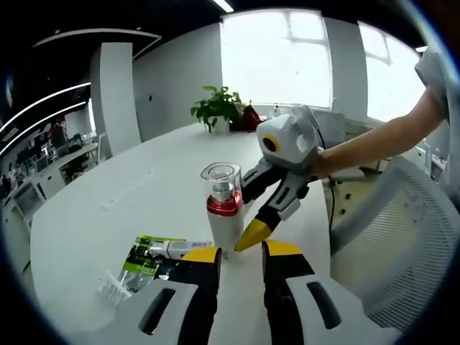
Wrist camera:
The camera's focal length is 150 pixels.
**Suppose the picture is mirrored left-to-right. Is the white pump bottle located at <224, 215> then to the right or left of the green sachet located at <152, 257>?**
left

**With equal real widths, which would appear wider in the image: the white pump bottle located at <224, 215> or the potted plant located at <215, 111>?**
the white pump bottle

**Would it be a mistake to describe the green sachet located at <152, 257> as being to the left of the white pump bottle located at <224, 215> in this photo?**
no

**If you ran a tape measure from the lens to each object, which of the potted plant located at <215, 111> or the white pump bottle located at <224, 215> would give the smaller reading?**
the white pump bottle

